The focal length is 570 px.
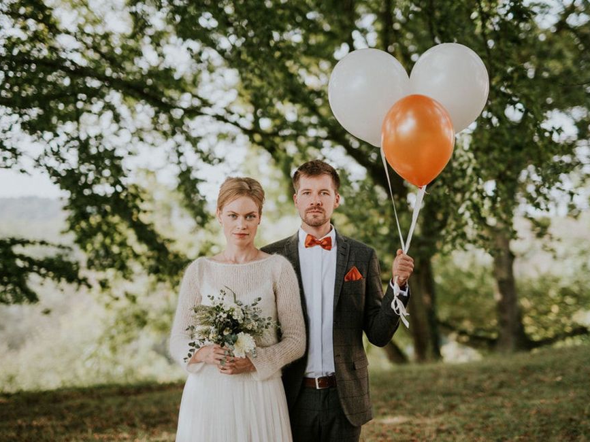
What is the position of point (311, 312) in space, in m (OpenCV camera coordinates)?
(0.10, 0.54, 3.33)

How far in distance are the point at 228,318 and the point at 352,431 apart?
1.07m

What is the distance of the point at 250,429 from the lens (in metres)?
2.95

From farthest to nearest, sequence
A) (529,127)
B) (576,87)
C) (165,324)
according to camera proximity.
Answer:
(165,324)
(576,87)
(529,127)

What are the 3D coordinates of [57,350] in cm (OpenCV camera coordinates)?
(-1128, 616, 2671)

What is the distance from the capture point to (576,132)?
9.37m

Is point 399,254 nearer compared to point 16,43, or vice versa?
point 399,254

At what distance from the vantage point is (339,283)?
335cm

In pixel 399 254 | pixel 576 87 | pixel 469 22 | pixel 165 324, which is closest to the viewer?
pixel 399 254

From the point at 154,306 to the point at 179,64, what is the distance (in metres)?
10.2

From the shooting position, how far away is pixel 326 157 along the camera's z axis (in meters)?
9.18

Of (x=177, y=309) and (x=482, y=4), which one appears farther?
(x=482, y=4)

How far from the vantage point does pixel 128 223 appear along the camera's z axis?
24.4 ft

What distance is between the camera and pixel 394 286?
3.12 metres

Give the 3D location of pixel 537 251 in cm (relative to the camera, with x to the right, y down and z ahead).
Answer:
(806, 103, 1906)

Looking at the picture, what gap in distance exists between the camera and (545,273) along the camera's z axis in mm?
19964

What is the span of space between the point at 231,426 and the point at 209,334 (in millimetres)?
519

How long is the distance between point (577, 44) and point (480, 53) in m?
3.91

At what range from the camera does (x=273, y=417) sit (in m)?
3.01

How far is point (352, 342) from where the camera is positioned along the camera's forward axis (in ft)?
10.9

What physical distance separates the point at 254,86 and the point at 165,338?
17.7 m

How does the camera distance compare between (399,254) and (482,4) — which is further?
(482,4)

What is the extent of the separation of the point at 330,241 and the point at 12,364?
2371 cm
